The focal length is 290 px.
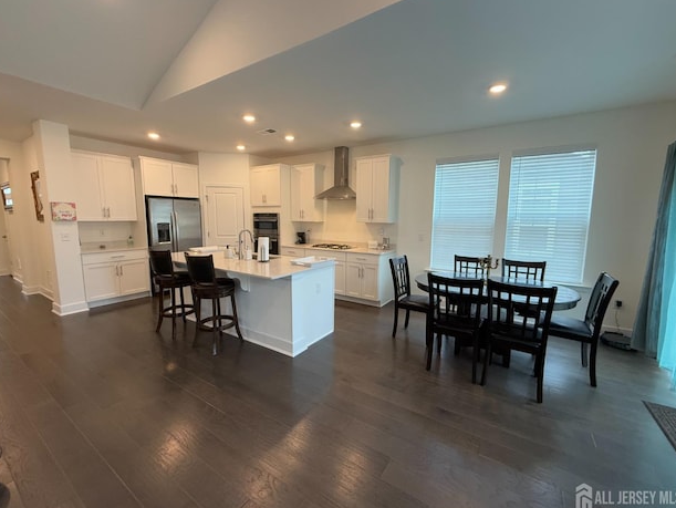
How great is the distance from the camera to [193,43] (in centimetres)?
293

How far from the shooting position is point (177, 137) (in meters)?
4.77

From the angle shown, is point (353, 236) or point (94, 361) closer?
point (94, 361)

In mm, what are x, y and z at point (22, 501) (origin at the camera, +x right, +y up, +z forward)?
(-1625, -1278, 1491)

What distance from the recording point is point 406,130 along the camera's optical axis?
4.33m

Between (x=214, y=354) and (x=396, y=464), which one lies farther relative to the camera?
(x=214, y=354)

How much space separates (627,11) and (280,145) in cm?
455

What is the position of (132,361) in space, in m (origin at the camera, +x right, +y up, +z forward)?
(-2.09, -1.09, 2.93)

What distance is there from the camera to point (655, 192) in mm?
3314

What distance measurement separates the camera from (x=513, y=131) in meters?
3.99

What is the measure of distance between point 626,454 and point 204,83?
4436 millimetres

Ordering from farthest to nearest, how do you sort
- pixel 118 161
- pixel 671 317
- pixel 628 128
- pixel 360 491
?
pixel 118 161
pixel 628 128
pixel 671 317
pixel 360 491

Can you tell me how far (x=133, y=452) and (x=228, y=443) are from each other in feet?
1.87

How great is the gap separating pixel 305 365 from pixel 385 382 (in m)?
0.79

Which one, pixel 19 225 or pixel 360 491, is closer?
pixel 360 491

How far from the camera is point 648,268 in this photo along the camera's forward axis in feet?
10.1

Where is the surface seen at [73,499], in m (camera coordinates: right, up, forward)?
(-1.37, -1.28, 1.50)

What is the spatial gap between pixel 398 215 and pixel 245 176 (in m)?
3.32

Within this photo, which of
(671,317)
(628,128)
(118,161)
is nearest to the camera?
(671,317)

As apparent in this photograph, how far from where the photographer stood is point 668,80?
8.86 feet

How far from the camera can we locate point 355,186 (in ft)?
17.2

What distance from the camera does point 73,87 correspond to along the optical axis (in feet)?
10.0

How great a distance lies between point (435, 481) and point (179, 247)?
5386 mm
